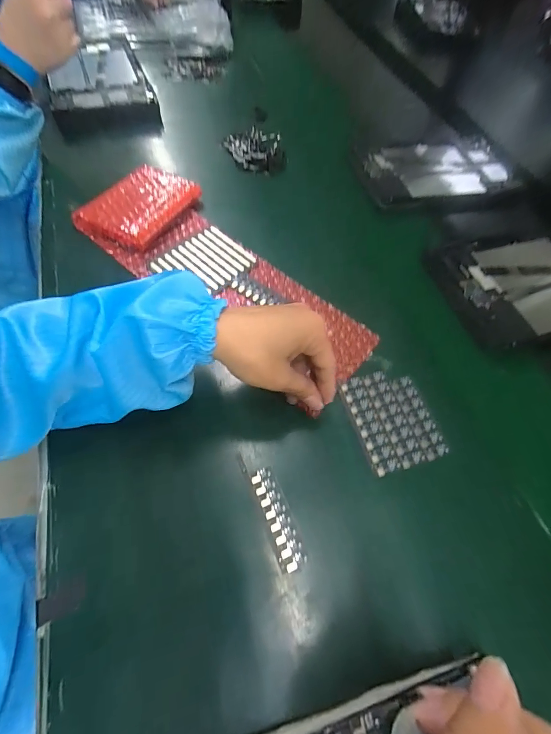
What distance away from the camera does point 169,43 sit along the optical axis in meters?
0.690

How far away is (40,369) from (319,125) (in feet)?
3.612

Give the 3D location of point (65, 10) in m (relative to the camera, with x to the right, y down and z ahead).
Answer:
(-0.253, -0.430, 0.431)

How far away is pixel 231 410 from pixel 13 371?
197mm

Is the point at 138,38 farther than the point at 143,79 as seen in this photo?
Yes

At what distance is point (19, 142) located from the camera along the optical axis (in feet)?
1.484

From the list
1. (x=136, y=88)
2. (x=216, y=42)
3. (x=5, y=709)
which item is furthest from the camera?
(x=216, y=42)

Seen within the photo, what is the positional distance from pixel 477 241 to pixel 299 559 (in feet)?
1.378

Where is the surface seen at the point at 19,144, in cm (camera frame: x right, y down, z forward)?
(-32.5, -28.2, 45.3)

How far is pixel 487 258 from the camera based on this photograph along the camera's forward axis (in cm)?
43.6

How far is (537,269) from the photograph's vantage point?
0.433 m

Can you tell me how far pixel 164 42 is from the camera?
690 mm

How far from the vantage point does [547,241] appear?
0.466m

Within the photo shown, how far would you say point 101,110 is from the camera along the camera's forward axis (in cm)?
53.5

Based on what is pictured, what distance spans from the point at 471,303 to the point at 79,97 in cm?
62.8

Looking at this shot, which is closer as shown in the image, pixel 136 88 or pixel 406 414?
pixel 406 414

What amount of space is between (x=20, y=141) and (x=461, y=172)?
615 mm

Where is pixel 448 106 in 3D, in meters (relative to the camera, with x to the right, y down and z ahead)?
(0.485, -0.728, 1.001)

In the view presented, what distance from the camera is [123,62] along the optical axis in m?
0.605

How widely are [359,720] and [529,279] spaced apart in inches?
17.83

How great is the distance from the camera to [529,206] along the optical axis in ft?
1.690

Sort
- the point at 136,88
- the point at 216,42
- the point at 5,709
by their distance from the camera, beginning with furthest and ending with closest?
the point at 216,42
the point at 136,88
the point at 5,709

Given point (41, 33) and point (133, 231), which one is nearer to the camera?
point (133, 231)
